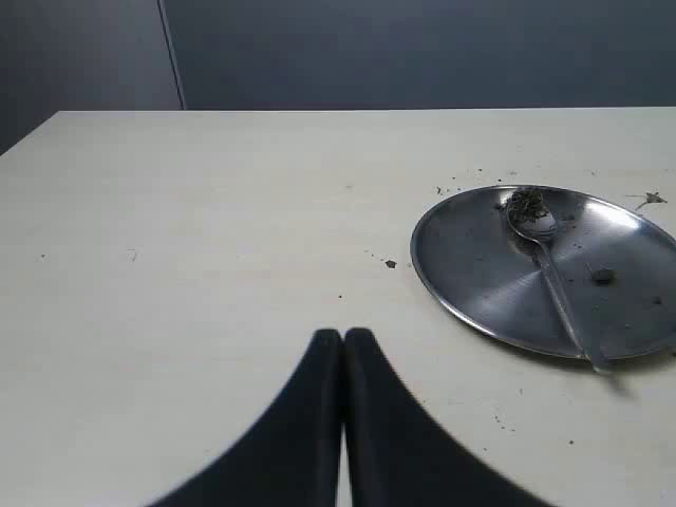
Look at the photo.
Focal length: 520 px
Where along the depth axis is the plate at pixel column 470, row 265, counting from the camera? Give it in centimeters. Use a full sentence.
Looking through the camera, the plate at pixel column 470, row 265 is about 39.9 cm away.

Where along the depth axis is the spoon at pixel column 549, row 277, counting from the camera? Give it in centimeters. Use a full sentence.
Looking through the camera, the spoon at pixel column 549, row 277 is about 38.3 cm away.

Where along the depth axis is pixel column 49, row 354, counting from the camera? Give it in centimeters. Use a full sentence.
Looking through the camera, pixel column 49, row 354 is about 34.5 cm away.

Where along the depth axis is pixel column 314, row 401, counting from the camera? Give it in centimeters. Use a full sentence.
Looking through the camera, pixel column 314, row 401 is about 8.4 cm away.

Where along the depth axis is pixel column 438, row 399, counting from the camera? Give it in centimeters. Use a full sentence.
Looking through the camera, pixel column 438, row 399 is about 30.5 cm away.

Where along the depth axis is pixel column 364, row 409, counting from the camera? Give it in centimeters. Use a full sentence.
Looking through the camera, pixel column 364, row 409 is about 8.3 cm away.

